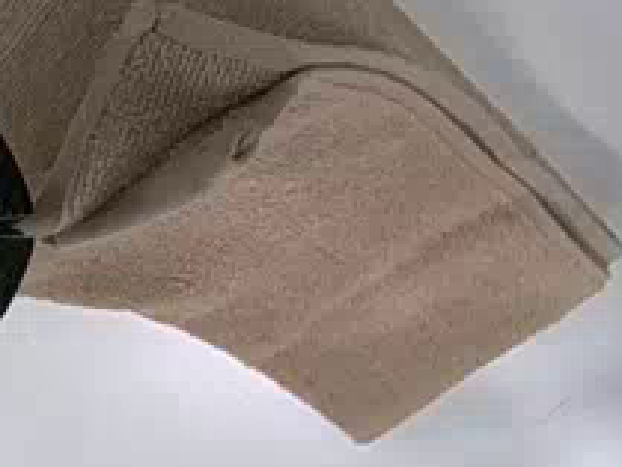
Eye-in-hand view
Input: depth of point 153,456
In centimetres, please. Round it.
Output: 43 cm
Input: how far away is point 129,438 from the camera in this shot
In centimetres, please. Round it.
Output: 41 cm
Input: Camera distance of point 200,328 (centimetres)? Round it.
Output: 32 cm
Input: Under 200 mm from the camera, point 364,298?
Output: no
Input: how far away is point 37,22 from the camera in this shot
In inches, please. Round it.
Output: 9 in
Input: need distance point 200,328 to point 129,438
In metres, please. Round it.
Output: 0.15 m
